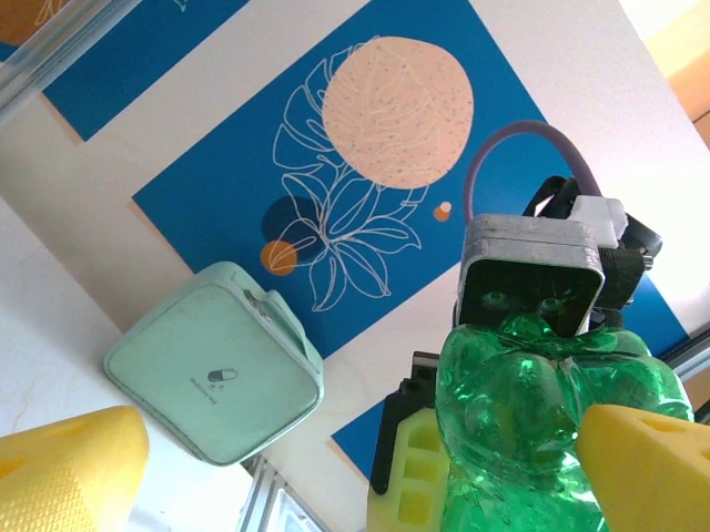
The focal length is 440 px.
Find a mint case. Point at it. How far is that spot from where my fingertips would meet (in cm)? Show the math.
Where the fingertips would meet: pixel (362, 427), depth ≈ 9.4 cm
Mint case: pixel (220, 362), depth ≈ 60.3 cm
Ahead = object depth − fingertip depth = 60.3 − 9.4 = 50.9 cm
Right of the fingertips ≈ -18.9 cm
Down from the fingertips ≈ 10.0 cm
Distance = √(ahead² + right² + down²) = √(50.9² + (-18.9)² + 10.0²) = 55.2 cm
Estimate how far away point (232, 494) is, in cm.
67.0
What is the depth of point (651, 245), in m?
0.21
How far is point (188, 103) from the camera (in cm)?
69.0
